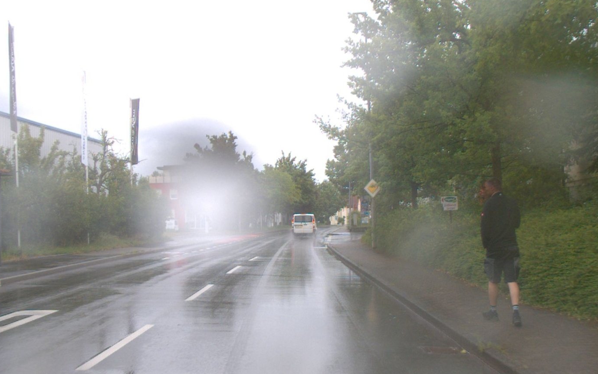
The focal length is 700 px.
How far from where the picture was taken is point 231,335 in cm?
904

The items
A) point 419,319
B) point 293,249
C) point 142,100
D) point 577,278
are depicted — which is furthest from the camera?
point 293,249

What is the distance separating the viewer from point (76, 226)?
28757mm

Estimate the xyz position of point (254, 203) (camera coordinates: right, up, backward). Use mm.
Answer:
(-4823, -1669, -74874)

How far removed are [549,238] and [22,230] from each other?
18.8 metres

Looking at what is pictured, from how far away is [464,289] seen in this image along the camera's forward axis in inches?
528

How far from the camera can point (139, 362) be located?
7304 millimetres

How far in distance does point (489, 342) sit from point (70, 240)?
2411 centimetres

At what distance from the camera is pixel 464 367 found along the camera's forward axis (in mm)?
7238

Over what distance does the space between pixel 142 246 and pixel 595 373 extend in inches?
1142

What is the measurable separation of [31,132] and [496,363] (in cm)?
2440

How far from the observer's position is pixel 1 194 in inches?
782

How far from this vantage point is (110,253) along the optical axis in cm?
2683

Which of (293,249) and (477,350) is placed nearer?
(477,350)

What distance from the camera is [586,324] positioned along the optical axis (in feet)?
29.2

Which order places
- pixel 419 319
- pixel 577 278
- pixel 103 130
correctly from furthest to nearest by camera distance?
pixel 103 130, pixel 419 319, pixel 577 278

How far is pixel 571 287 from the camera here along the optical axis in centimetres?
995

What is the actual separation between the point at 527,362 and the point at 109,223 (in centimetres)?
2846

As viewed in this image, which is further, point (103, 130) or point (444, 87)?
point (103, 130)

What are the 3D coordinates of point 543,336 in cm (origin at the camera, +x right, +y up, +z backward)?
(284, -166, -815)

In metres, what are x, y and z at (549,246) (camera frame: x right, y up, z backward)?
(4.18, -0.94, -11.76)

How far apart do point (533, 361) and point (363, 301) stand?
2418 cm

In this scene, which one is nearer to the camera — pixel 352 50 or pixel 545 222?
pixel 545 222
